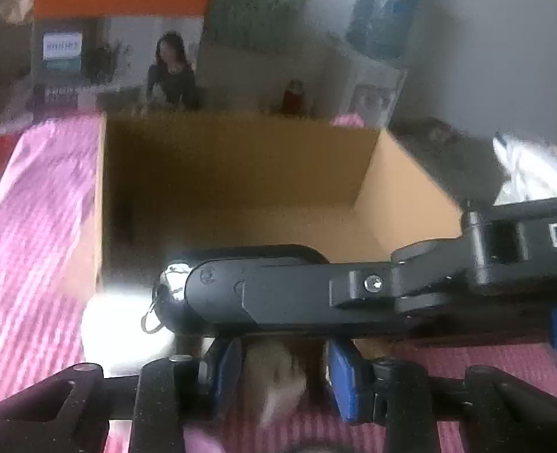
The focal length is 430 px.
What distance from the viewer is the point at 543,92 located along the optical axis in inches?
80.83

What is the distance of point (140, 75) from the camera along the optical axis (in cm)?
99.4

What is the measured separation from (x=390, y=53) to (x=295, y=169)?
1.322 metres

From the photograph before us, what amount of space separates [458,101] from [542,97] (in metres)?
0.629

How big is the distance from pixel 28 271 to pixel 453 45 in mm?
1977

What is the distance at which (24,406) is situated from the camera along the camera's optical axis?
0.071 m

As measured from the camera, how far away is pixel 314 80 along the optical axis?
5.756ft

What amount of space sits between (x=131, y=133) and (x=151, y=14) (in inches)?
26.72

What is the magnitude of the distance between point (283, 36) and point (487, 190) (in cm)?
107.3

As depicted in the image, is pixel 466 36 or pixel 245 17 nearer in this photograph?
pixel 245 17

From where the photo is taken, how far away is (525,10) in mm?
1711

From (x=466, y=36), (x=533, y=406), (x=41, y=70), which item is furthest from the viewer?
(x=466, y=36)

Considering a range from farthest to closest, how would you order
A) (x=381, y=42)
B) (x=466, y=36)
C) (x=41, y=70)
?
(x=466, y=36)
(x=381, y=42)
(x=41, y=70)

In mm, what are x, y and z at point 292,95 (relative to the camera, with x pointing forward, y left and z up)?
(1659, -55, 513)

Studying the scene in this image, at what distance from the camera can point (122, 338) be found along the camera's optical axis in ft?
0.659

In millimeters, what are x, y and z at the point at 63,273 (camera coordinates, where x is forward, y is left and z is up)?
(348, 189, -40)

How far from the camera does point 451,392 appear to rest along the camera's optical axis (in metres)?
0.088

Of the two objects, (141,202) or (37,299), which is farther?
(141,202)

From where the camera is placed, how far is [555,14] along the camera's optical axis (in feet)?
5.719

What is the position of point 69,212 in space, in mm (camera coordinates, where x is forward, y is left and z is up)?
(411, 214, 15)

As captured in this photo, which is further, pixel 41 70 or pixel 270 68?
pixel 270 68

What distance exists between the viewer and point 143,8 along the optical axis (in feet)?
2.892

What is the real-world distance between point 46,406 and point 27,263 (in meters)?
0.326
